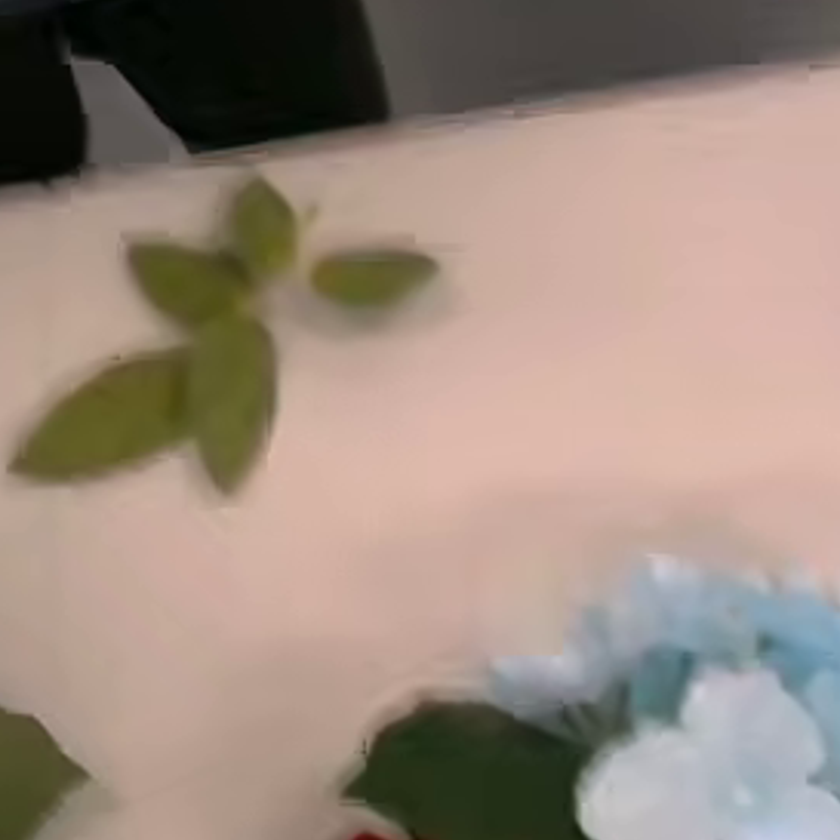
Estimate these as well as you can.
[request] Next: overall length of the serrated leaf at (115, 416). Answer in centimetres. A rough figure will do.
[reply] Approx. 6 cm
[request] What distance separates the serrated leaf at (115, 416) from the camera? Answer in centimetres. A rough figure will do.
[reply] Approx. 43 cm
